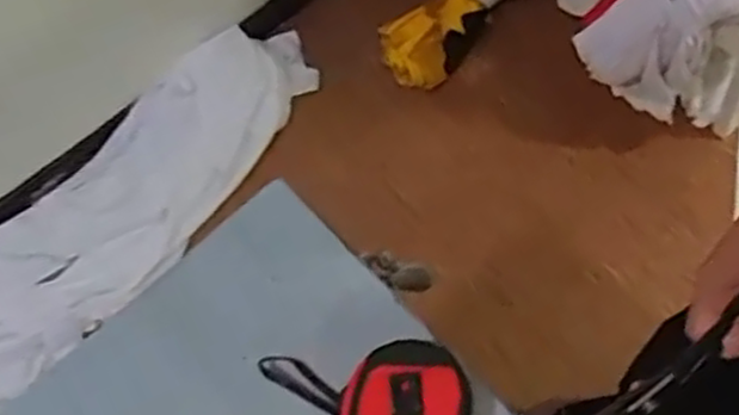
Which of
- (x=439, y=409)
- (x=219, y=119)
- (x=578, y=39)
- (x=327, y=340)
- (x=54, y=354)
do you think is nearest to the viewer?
(x=439, y=409)

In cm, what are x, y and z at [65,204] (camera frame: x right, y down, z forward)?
(-52.0, -0.8, 153.0)

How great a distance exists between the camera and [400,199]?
143.2 cm

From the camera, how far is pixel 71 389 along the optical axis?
650 millimetres

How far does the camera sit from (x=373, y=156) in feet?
4.86

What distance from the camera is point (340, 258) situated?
2.187 ft

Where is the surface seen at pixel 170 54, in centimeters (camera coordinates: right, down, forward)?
(-37.6, -29.4, 165.0)

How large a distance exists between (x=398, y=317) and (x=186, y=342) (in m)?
0.16

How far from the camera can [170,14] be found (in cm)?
157.3

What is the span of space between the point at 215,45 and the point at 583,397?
87.0 centimetres

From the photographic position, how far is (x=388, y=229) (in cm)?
140.2

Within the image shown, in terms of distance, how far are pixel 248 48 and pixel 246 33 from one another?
26mm

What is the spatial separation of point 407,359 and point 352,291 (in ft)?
0.28

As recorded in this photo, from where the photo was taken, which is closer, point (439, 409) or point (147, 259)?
point (439, 409)

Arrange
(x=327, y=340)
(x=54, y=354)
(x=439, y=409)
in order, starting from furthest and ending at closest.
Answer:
(x=54, y=354) → (x=327, y=340) → (x=439, y=409)

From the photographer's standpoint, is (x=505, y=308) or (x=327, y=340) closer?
(x=327, y=340)

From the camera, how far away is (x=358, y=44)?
1.62m

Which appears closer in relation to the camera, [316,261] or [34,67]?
[316,261]

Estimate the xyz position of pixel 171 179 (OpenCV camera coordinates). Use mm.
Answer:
(-343, -51, 1530)

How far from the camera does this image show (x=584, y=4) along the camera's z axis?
1.53 metres

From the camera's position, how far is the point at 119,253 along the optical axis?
1485 millimetres

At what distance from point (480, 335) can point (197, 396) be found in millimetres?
729

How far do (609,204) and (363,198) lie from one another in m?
0.41
